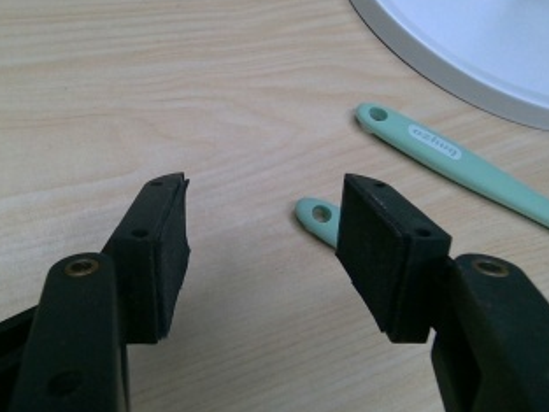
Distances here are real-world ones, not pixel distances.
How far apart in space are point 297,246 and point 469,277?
71mm

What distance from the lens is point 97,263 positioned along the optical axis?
0.227 feet

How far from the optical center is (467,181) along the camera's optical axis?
0.164 m

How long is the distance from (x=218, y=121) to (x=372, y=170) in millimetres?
67

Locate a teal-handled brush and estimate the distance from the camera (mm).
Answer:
[320, 213], 143 mm

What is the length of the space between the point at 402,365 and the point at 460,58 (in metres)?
0.148

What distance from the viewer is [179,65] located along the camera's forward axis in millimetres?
163

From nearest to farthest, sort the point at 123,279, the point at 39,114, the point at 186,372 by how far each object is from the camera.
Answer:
the point at 123,279 → the point at 186,372 → the point at 39,114

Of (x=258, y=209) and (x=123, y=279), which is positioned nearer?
(x=123, y=279)

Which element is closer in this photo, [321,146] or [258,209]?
[258,209]

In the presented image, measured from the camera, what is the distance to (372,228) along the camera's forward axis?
0.297 feet

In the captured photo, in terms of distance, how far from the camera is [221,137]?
0.495 feet

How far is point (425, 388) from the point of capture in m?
0.126

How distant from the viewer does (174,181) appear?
9.7 centimetres

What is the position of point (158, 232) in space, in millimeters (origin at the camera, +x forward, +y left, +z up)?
(76, 24, -5)

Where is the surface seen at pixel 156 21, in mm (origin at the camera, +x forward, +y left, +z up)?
(172, 55, 86)

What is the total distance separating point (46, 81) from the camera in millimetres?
143
